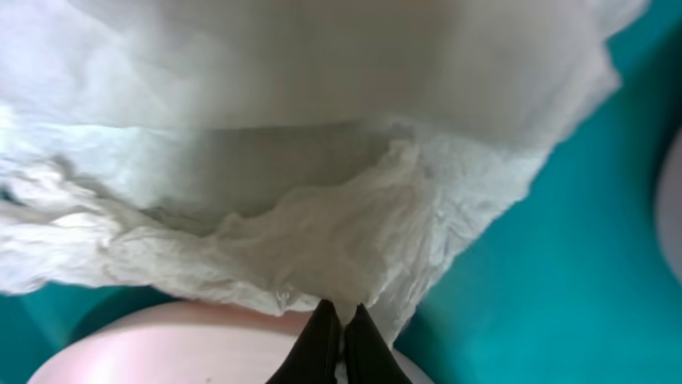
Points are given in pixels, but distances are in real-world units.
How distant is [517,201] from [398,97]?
0.159 feet

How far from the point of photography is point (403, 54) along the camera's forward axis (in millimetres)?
81

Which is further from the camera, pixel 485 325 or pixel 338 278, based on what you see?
pixel 485 325

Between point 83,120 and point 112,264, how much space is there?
0.042 metres

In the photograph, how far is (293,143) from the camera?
0.095 meters

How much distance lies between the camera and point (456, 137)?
91 millimetres

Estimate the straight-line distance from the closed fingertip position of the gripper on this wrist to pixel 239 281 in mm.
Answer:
32

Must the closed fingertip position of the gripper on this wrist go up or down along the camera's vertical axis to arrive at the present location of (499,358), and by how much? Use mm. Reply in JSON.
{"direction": "down", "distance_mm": 30}

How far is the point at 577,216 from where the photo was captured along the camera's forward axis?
0.104 m

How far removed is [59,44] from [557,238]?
144mm

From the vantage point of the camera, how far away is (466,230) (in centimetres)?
10.5

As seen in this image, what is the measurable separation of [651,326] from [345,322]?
0.382ft

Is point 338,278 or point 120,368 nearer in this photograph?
point 338,278

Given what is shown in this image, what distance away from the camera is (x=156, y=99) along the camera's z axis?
0.089 meters

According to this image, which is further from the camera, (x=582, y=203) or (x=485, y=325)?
(x=485, y=325)

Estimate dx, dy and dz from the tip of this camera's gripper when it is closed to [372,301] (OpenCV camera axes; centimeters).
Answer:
(1.0, -0.2, 0.5)

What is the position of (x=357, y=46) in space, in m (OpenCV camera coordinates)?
(0.003, -0.034, 0.081)

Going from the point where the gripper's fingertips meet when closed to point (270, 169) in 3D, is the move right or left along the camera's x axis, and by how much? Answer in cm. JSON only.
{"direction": "left", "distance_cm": 2.0}

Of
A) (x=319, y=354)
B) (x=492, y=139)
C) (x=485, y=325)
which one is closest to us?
(x=319, y=354)

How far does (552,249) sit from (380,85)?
0.251ft

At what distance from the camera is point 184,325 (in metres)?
0.120

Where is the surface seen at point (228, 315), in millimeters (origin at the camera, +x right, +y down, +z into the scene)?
(-39, 42, 119)

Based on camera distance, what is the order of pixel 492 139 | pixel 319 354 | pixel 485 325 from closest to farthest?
pixel 319 354, pixel 492 139, pixel 485 325

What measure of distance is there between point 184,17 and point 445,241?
0.296ft

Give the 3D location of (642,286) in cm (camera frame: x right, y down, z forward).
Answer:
(10.0, 3.1, 11.4)

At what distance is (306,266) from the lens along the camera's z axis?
0.099 meters

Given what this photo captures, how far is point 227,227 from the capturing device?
0.102 meters
